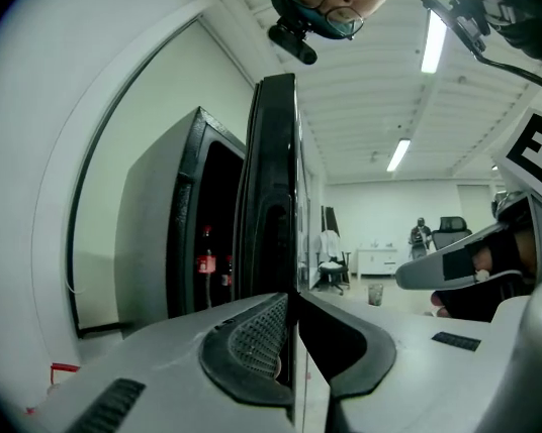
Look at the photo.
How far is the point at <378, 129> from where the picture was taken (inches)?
94.8 in
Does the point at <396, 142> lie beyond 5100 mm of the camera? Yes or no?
no
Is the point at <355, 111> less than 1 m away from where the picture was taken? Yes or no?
no
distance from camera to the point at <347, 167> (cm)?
410.6 cm
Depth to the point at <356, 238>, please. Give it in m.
3.755 m
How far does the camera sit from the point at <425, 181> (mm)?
3105 mm
